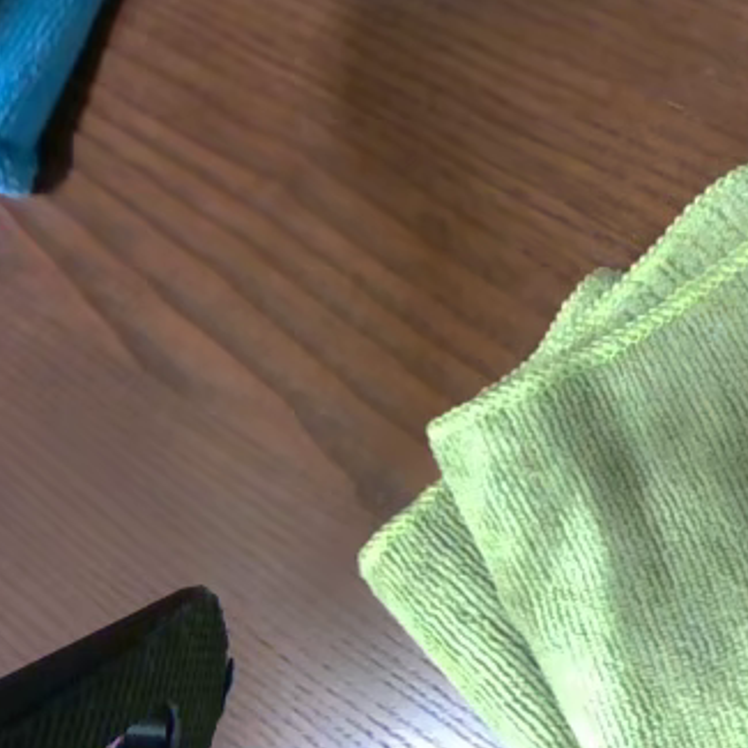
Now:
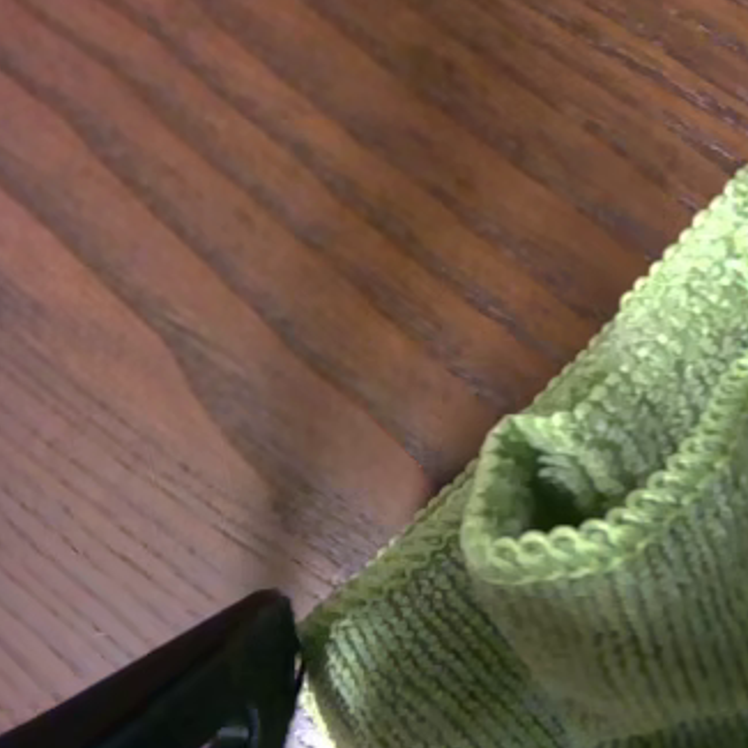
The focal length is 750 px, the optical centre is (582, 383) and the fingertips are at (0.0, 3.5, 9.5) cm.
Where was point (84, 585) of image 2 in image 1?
[244, 549]
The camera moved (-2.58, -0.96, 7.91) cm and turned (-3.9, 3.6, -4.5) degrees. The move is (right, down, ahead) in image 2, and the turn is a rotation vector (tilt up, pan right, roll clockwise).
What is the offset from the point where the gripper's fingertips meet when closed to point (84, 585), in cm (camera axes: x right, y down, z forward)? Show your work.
Same point in image 1: (244, 549)
Lens distortion: small
Without the rotation = (244, 549) rotated by (3.9, -3.6, 4.5) degrees = (180, 471)
Shift in y = 471 - 585 = -114 px
Pixels from centre = 471 - 383 = 88 px
Depth = (focal length * move down - pixels from centre * move ahead) / shift = (750 * (-0.96) - 88 * 7.91) / (-114) = (-720 - 696.08) / (-114) = -1416.08 / (-114) = 12.4 cm
Right of the camera = (x - centre x) * depth / focal length = (84 - 582) * 12.4 / 750 = -8.2 cm
Down from the camera = (y - centre y) * depth / focal length = (585 - 383) * 12.4 / 750 = 3.3 cm
Offset = (right, down, depth) - fingertips = (-8.2, 3.3, 12.4) - (0.0, 3.5, 9.5) = (-8.2, -0.2, 2.9) cm
Between the fingers? no
